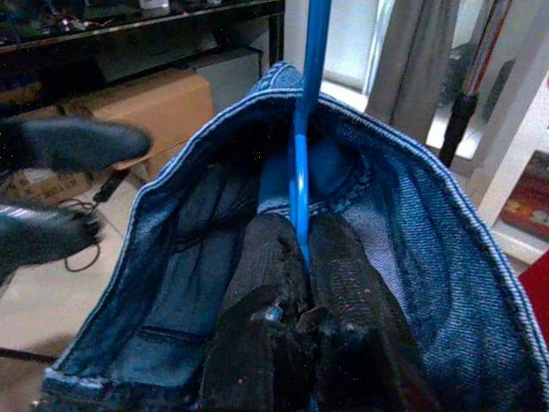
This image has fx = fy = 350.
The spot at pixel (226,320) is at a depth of 2.5in.
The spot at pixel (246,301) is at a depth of 2.5in.
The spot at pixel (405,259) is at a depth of 4.1in.
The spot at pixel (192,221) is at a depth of 5.3in.
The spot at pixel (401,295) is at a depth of 4.0in.
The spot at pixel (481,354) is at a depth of 3.2in.
